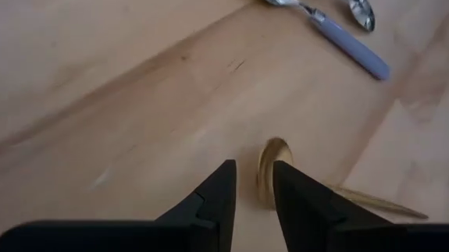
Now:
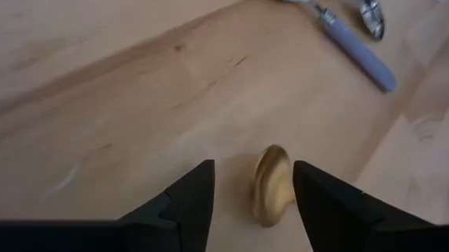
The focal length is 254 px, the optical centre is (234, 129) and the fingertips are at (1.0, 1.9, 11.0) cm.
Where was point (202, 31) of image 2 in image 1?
[205, 41]
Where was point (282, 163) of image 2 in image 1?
[284, 152]
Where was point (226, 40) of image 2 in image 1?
[225, 47]
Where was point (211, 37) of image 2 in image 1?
[212, 46]
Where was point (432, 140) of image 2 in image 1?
[430, 122]
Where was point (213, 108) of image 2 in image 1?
[219, 109]
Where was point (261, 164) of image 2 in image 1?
[264, 155]
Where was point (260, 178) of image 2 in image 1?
[264, 167]
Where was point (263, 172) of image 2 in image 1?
[266, 161]
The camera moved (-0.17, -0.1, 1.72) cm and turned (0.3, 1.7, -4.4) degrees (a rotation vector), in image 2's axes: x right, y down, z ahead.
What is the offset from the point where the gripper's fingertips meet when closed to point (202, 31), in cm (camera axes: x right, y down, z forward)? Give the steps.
Same point in image 1: (205, 41)
Lens distortion: small
With the camera's turn undone = (205, 41) rotated by (-0.3, -1.7, 4.4) degrees = (204, 40)
Disparity in y = 40 - 31 = 9 px, too small to triangulate
Depth by eye ≈ 13.2 cm
Right of the camera = (x - centre x) · depth / focal length = (202 - 234) · 13.2 / 254 = -1.7 cm
Down from the camera = (y - centre y) · depth / focal length = (31 - 129) · 13.2 / 254 = -5.1 cm
From the fingertips = (right, down, depth) - fingertips = (-1.7, -5.1, 13.2) - (1.0, 1.9, 11.0) = (-2.7, -7.0, 2.2) cm
Between the fingers? no
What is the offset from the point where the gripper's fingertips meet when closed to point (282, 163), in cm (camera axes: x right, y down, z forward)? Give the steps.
Same point in image 1: (284, 152)
Lens distortion: small
With the camera's turn undone = (284, 152) rotated by (-0.3, -1.7, 4.4) degrees = (274, 157)
Disparity in x = 274 - 282 = -8 px, too small to triangulate
Depth by eye ≈ 12.3 cm
Right of the camera = (x - centre x) · depth / focal length = (282 - 234) · 12.3 / 254 = 2.3 cm
Down from the camera = (y - centre y) · depth / focal length = (163 - 129) · 12.3 / 254 = 1.6 cm
From the fingertips = (right, down, depth) - fingertips = (2.3, 1.6, 12.3) - (1.0, 1.9, 11.0) = (1.3, -0.3, 1.3) cm
Between the fingers? maybe
